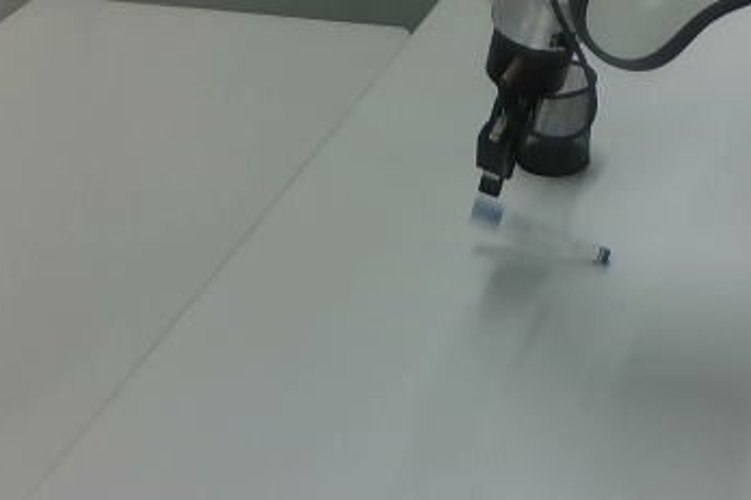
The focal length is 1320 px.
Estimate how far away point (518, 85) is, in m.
1.16
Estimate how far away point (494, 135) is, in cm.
117.7
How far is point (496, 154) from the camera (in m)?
1.19
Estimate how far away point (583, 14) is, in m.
1.00
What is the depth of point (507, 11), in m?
1.12
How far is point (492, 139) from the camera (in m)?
1.18
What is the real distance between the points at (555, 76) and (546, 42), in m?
0.05
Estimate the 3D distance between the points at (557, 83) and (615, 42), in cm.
17.8
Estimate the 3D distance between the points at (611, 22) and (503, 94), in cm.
20.3
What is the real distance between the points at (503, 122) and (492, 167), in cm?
5.3
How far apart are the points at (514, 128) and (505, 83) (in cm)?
5.0
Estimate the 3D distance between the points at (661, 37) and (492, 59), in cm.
21.9
